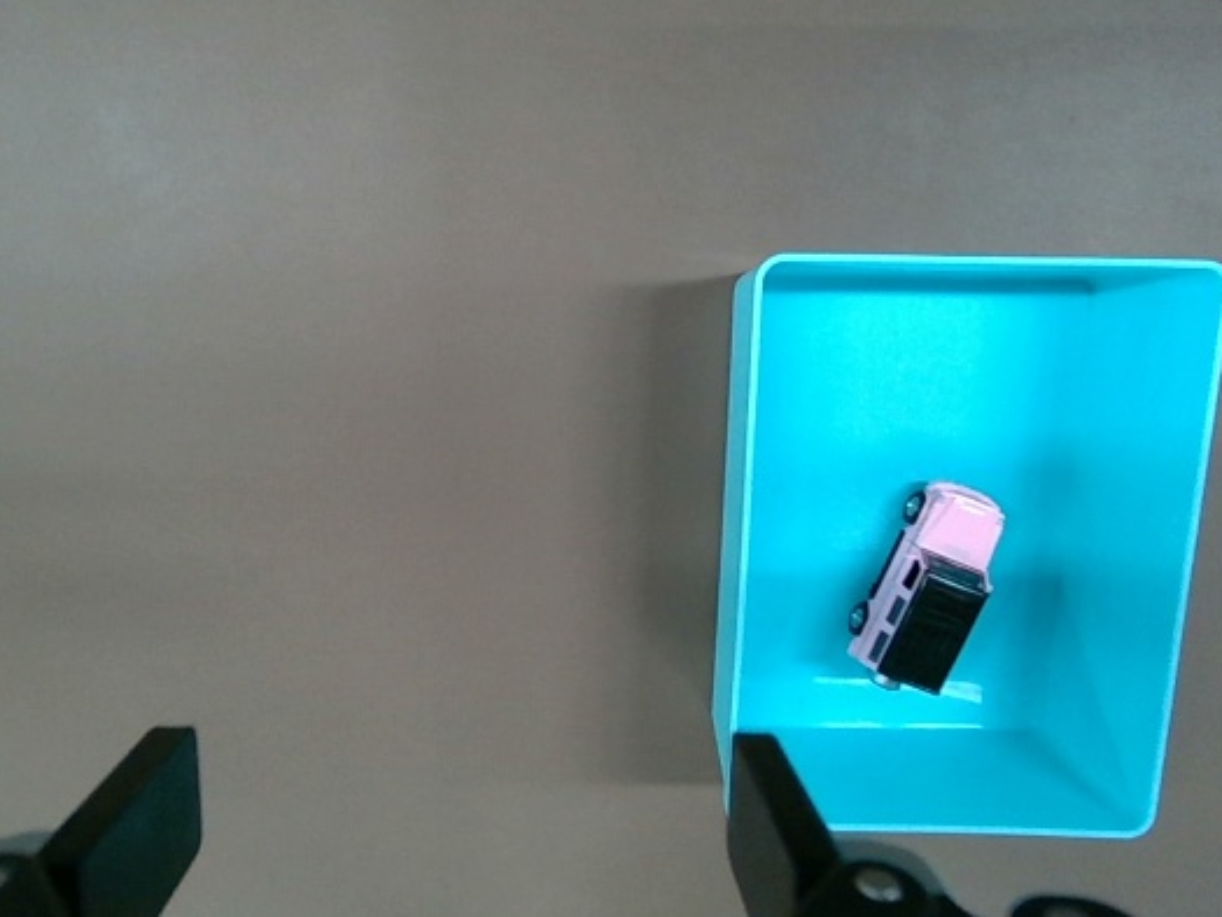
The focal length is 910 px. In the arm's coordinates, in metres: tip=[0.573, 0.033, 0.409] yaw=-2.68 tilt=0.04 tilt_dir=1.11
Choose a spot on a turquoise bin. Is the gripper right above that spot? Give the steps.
Turquoise bin: pixel (742, 516)
Where the gripper would land: (531, 430)
Error right in the picture ~ 0.109 m
Error up in the picture ~ -0.032 m
Picture right, in the arm's axes = (cos(yaw), sin(yaw)) = (cos(-2.68), sin(-2.68)) = (-0.895, -0.445)
Picture up, in the arm's axes = (-sin(yaw), cos(yaw)) = (0.445, -0.895)
Move = error right * picture right + error up * picture up = 0.109 * (-0.895, -0.445) + (-0.032) * (0.445, -0.895) = (-0.112, -0.020) m
Target = tip + move = (0.573, 0.033) + (-0.112, -0.020) = (0.461, 0.013) m
Distance to move = sqrt((-0.112)**2 + (-0.020)**2) = 0.114 m
Lined up (within 0.02 m)? 0.114 >= 0.02, so no
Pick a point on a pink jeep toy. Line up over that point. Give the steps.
Pink jeep toy: pixel (924, 586)
Where the gripper would land: (531, 430)
Error right in the picture ~ 0.218 m
Error up in the picture ~ -0.082 m
Picture right, in the arm's axes = (cos(yaw), sin(yaw)) = (cos(-2.68), sin(-2.68)) = (-0.895, -0.445)
Picture up, in the arm's axes = (-sin(yaw), cos(yaw)) = (0.445, -0.895)
Move = error right * picture right + error up * picture up = 0.218 * (-0.895, -0.445) + (-0.082) * (0.445, -0.895) = (-0.232, -0.024) m
Target = tip + move = (0.573, 0.033) + (-0.232, -0.024) = (0.341, 0.009) m
Distance to move = sqrt((-0.232)**2 + (-0.024)**2) = 0.233 m
Lined up already (within 0.02 m)? 0.233 >= 0.02, so no
